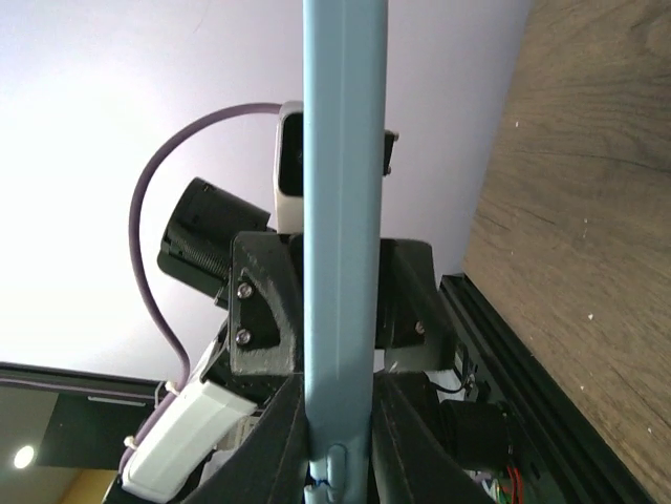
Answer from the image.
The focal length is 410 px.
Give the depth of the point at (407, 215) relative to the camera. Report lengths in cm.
64.5 cm

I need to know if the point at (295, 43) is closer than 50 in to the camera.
Yes

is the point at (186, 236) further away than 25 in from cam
No

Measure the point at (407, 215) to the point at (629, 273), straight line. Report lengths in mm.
380 mm

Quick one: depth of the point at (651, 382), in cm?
25.3 cm

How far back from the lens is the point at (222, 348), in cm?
32.4 cm

